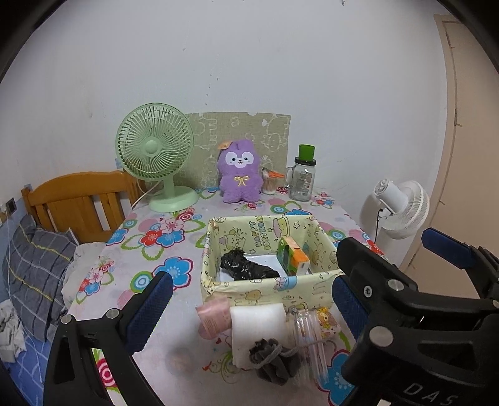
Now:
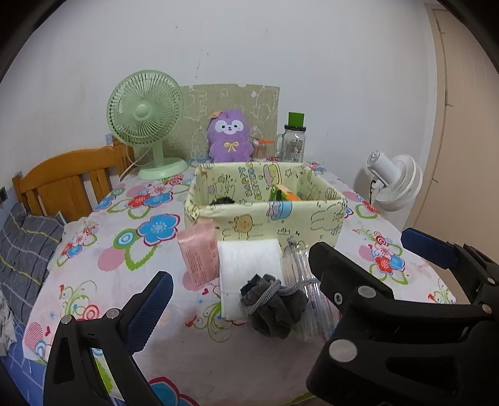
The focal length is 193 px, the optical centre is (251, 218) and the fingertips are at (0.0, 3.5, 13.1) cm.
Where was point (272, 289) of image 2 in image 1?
[274, 353]
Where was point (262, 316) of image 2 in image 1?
[266, 370]
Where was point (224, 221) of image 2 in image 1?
[236, 294]
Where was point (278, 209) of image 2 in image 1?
[284, 284]
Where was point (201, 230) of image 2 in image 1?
[217, 303]
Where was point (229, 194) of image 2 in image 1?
[239, 244]
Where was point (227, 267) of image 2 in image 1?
[238, 328]
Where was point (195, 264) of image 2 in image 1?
[211, 325]
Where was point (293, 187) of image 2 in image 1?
[300, 238]
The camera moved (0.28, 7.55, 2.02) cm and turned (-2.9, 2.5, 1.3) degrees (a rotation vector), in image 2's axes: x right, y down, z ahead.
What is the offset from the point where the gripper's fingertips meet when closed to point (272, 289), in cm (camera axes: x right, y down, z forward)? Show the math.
Match in image 1: (274, 353)
Lens distortion: too large to triangulate
Depth ≈ 15.7 cm
Right of the camera ≈ 1.8 cm
Down from the camera ≈ 6.1 cm
Offset = (right, down, depth) - fingertips = (1.8, 6.1, 15.7) - (0.0, 3.5, 13.1) = (1.8, 2.6, 2.6) cm
Between the fingers? no
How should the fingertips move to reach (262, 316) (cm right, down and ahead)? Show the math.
Match in image 1: (266, 370)
Lens distortion: too large to triangulate
Depth ≈ 15.1 cm
Right of the camera ≈ 1.0 cm
Down from the camera ≈ 8.5 cm
Offset = (right, down, depth) - fingertips = (1.0, 8.5, 15.1) - (0.0, 3.5, 13.1) = (1.0, 5.0, 2.0) cm
Between the fingers? no
